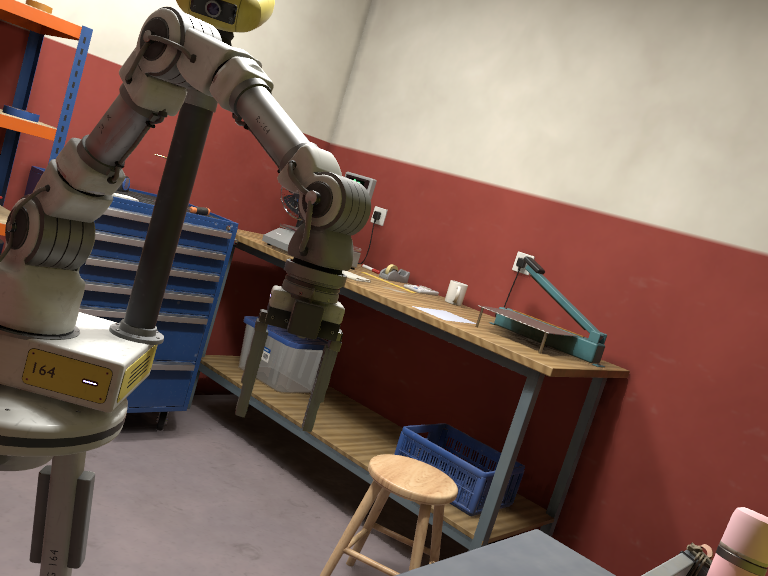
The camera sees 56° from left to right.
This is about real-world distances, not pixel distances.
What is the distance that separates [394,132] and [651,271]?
58.50 inches

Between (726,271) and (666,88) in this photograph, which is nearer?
(726,271)

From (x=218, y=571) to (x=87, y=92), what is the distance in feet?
6.225

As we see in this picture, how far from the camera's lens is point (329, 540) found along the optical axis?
8.681ft

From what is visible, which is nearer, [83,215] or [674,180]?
[83,215]

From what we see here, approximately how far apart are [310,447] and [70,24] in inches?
82.73

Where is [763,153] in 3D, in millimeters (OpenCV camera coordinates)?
(1325, -470, 2524)

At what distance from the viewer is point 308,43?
3.590 meters

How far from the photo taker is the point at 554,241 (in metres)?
2.996

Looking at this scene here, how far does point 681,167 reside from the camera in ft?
8.850

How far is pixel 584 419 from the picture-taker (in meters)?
2.752

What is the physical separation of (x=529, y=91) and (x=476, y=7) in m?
0.545

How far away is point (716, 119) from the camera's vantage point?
2636mm

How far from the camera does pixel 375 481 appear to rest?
7.211ft

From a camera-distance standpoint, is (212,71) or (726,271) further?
(726,271)

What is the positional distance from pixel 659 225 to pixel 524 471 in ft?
3.678

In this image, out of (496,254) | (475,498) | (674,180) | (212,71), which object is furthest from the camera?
(496,254)

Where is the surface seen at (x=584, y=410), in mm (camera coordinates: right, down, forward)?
(765, 467, 2756)

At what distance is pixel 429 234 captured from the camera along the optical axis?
340.9 cm

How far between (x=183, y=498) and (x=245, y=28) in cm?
198.0

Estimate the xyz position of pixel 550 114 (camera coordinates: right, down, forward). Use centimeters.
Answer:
(70.7, -73.7, 306.8)

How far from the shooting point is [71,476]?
1.212 meters

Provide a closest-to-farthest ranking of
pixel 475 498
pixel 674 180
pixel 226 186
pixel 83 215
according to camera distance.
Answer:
pixel 83 215 → pixel 475 498 → pixel 674 180 → pixel 226 186
